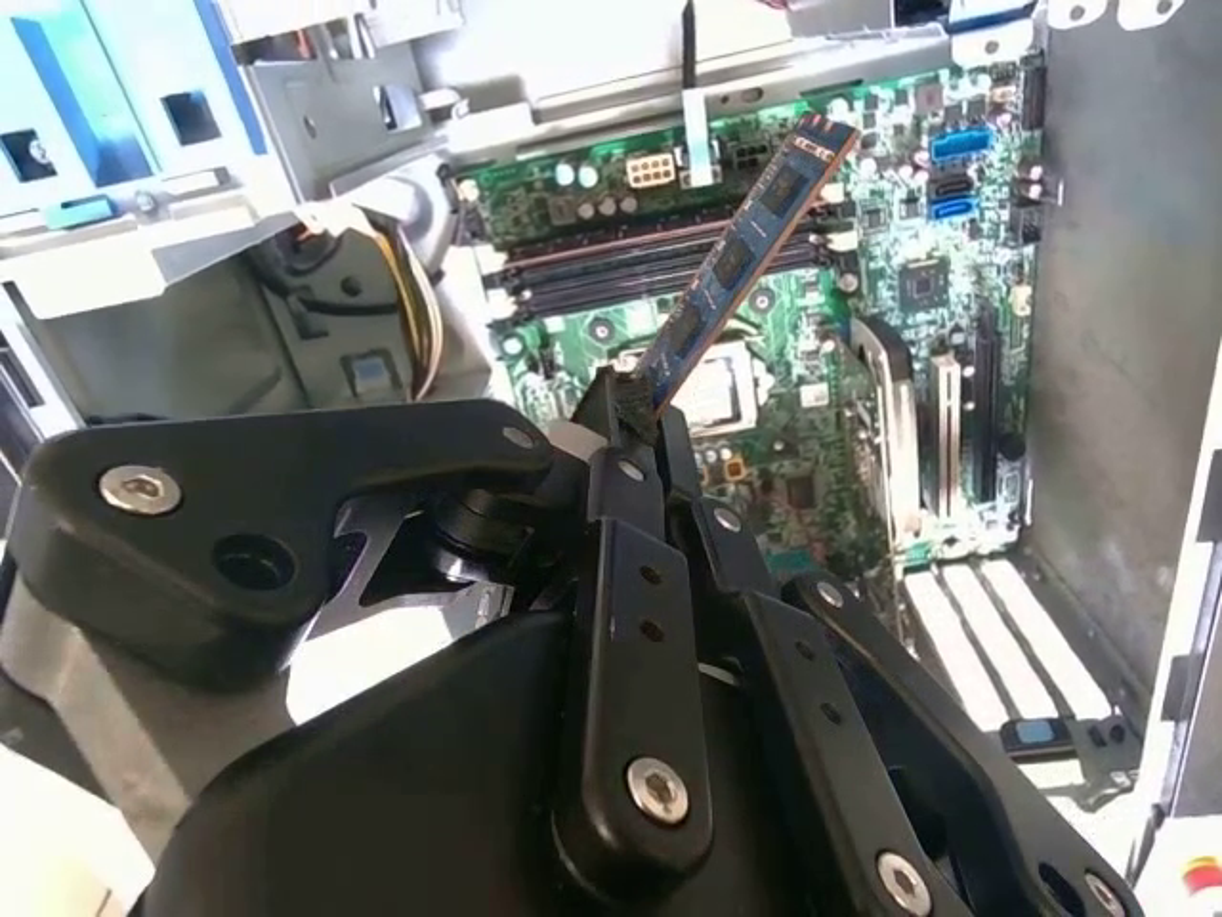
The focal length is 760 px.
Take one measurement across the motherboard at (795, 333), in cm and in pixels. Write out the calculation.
True size ≈ 23.6 cm
Edge pixels: (746, 115), (850, 578)
Size in pixels = √((850 - 746)² + (578 - 115)²) = 475 px
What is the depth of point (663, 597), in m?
0.088
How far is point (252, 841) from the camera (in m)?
0.051
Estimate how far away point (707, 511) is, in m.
0.126
